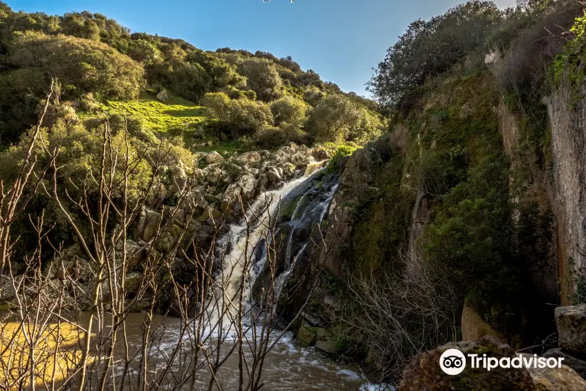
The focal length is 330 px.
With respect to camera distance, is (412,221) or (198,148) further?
(198,148)

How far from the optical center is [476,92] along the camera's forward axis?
898 centimetres

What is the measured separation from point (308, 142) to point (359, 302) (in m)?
18.3

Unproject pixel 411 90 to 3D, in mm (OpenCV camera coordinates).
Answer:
(4096, -3602, 11266)

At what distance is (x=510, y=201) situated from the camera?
19.2 ft

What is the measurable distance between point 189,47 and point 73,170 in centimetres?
4332

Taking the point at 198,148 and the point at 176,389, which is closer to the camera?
the point at 176,389

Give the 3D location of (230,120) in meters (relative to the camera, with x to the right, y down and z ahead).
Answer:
(-4.83, -5.79, 25.36)

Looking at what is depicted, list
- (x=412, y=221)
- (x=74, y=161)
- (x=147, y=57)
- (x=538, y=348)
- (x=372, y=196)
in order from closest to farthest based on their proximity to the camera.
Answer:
(x=538, y=348), (x=412, y=221), (x=372, y=196), (x=74, y=161), (x=147, y=57)

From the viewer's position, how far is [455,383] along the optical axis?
1584 mm

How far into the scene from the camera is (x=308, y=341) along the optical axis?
878 cm

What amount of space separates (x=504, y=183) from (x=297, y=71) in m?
51.1

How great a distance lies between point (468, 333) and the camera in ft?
18.0

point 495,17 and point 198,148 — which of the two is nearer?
point 495,17

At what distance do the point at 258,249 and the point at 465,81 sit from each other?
29.9ft

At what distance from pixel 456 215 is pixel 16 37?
38.6 meters

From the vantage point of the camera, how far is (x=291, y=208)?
13539 mm

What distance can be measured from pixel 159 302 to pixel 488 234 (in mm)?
11608

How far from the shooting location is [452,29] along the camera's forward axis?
11.0 m

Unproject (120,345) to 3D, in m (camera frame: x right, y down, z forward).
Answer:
(-4.15, 3.59, 7.84)

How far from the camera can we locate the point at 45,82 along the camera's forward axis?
24.3 m

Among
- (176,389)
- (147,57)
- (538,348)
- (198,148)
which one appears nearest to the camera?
(176,389)

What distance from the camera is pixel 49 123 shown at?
18906mm
